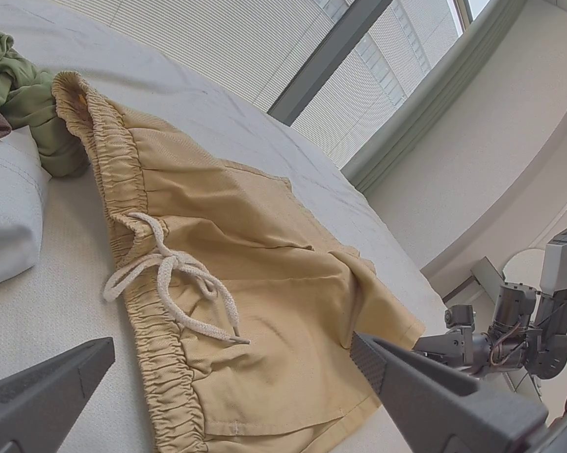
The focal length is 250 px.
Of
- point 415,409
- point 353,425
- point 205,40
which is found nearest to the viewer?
point 415,409

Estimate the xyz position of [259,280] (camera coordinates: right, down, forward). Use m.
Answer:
(-0.022, 0.053, 0.248)

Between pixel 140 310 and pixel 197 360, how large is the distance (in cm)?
4.9

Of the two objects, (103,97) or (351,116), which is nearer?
(103,97)

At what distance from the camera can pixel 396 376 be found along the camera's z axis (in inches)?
2.91

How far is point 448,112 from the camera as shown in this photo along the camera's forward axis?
6.015 ft

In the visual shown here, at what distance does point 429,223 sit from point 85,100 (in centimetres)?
214.2

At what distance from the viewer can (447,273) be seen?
2239 millimetres

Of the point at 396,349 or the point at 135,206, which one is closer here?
the point at 396,349

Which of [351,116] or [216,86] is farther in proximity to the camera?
[351,116]

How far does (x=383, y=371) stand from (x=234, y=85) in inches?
54.07

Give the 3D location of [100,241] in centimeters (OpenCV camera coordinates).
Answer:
(-13.7, 1.3, 16.0)

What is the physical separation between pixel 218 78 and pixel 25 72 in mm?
1169

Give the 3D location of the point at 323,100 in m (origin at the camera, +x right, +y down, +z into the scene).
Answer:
(0.265, -0.747, 1.445)

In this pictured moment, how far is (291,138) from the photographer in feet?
3.659

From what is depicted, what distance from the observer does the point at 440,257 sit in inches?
74.23

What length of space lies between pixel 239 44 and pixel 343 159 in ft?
3.707

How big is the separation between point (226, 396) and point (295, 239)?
0.165 m

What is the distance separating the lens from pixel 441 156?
186.0 centimetres

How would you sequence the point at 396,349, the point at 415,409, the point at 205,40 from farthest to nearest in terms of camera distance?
the point at 205,40 → the point at 396,349 → the point at 415,409

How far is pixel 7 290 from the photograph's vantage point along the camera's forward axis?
0.088m

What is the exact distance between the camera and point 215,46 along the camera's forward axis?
38.93 inches

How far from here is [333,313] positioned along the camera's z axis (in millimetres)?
293
